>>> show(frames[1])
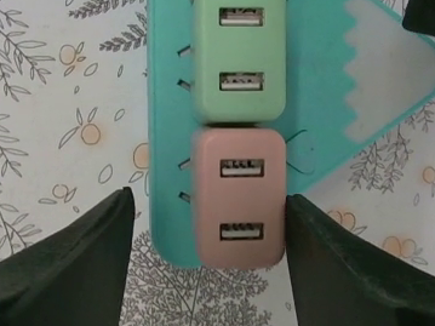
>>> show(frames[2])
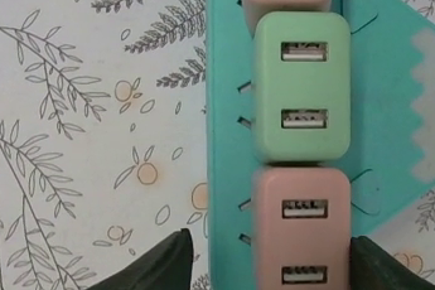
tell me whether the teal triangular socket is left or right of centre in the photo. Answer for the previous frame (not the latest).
right
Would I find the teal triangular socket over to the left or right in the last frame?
right
